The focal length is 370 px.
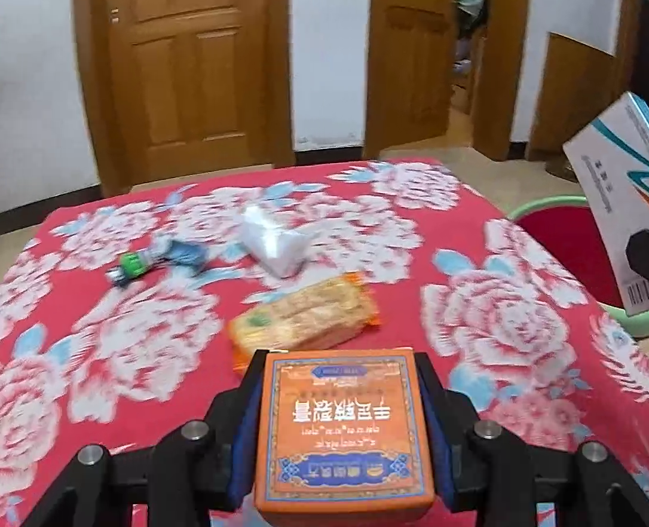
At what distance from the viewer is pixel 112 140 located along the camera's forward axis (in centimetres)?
149.2

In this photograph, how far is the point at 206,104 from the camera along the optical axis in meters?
1.648

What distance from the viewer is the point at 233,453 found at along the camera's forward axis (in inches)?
2.86

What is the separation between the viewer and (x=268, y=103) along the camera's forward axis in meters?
1.640

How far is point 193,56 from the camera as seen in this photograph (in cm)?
148.6

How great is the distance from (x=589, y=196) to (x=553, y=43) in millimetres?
2281

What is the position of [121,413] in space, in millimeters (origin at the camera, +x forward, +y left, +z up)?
(177, 119, -86)

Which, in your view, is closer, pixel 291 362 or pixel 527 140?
pixel 291 362

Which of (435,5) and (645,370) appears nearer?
(645,370)

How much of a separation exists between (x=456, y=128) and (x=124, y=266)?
2.745 metres

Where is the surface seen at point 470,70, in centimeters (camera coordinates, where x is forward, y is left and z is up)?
(280.4, -129.9, 176.0)

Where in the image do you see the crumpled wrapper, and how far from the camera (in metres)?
(155, 260), 0.288 metres

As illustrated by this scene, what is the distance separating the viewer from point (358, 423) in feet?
0.284

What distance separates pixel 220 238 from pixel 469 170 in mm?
1852

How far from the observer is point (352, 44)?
1461mm

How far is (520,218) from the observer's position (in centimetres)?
42.7

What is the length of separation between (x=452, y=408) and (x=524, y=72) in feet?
7.523

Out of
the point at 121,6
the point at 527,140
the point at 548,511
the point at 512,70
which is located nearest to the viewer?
the point at 548,511
